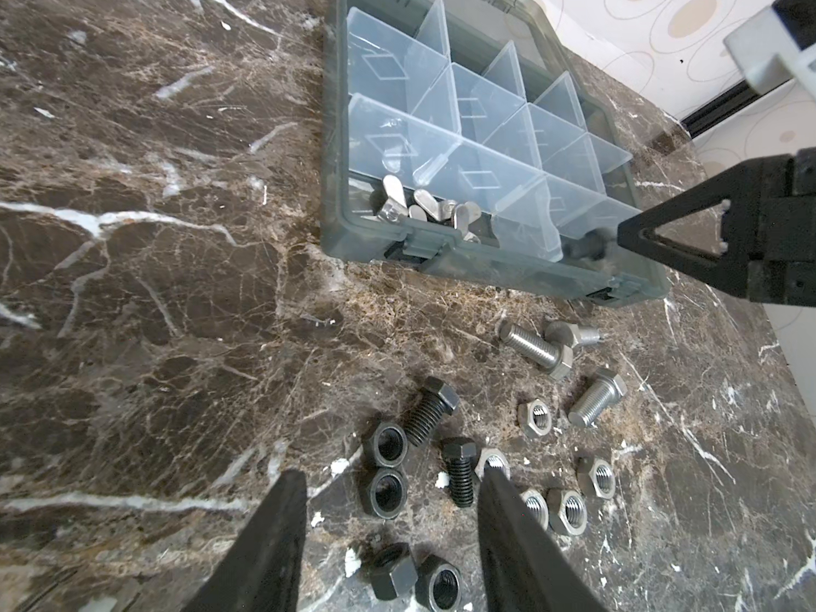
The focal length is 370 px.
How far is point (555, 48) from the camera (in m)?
0.453
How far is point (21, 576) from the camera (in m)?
0.124
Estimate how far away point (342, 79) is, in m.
0.211
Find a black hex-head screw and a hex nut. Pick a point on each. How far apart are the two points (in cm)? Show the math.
Black hex-head screw: pixel (458, 449), depth ≈ 20.2 cm
Hex nut: pixel (392, 574), depth ≈ 16.1 cm
Difference in the image plane ≈ 5.0 cm
Depth difference = 20.2 - 16.1 = 4.1 cm
Straight-line distance = sqrt(difference in the image plane^2 + depth difference^2) = sqrt(5.0^2 + 4.1^2) = 6.5 cm
